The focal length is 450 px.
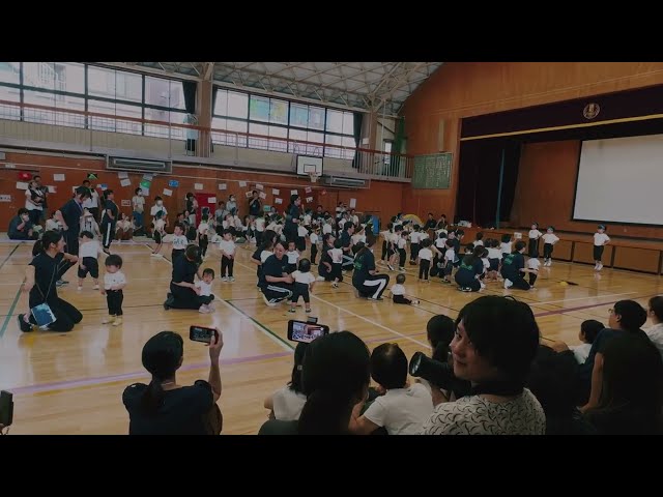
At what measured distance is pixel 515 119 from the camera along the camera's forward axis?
47.9 feet

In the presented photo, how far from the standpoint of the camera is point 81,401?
10.5 feet

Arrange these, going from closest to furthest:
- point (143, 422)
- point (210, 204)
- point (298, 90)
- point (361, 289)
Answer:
point (143, 422), point (361, 289), point (210, 204), point (298, 90)

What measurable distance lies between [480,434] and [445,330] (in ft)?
5.33

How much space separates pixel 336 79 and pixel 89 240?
45.5ft

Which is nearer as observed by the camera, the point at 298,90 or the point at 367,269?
the point at 367,269

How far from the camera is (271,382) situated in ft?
12.3

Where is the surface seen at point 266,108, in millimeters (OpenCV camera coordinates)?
(-2600, -5636, 18125)

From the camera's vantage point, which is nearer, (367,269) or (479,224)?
(367,269)

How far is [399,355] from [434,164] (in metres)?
17.3

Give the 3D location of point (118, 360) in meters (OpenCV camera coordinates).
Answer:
(-1.90, 1.00, 4.04)

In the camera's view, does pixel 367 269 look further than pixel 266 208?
No

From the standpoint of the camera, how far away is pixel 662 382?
2072 mm

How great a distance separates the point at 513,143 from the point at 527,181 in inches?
64.1

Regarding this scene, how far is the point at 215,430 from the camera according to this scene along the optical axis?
2.02 m

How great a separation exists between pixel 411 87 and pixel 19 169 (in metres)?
14.7

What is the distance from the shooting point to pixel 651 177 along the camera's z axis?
12945 millimetres

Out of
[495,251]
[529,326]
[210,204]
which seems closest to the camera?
[529,326]

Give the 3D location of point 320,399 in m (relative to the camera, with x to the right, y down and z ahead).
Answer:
(-0.03, 0.45, 1.36)

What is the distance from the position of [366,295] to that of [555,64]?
35.0 feet

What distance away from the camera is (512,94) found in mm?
14781

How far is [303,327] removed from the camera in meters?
2.18

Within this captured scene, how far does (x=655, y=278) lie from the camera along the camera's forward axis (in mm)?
11086
